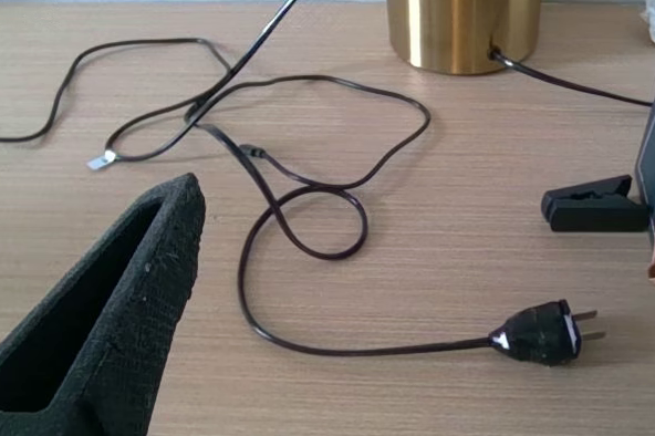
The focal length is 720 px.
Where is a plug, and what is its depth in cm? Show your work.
Position in the image: (537, 336)
Edge pixels: (537, 305), (554, 366)
Span in pixels = sqrt((554 - 537)**2 + (366 - 305)**2) = 63 px
Actual span ~ 3.2 cm
Distance from the camera = focal length * actual span / span in pixels = 720 * 3.2 / 63 = 36.6 cm
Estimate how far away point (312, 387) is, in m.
0.366
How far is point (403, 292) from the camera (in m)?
0.409
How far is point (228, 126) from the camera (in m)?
0.514
